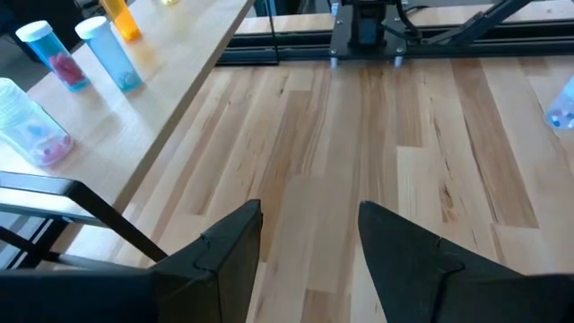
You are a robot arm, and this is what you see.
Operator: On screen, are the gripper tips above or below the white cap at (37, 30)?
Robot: below
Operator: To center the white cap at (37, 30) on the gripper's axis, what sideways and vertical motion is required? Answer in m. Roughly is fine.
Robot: 0.23 m left / 0.08 m up
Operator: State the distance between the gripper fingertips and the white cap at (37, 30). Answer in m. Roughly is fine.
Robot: 0.31 m
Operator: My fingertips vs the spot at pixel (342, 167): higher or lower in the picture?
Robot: lower
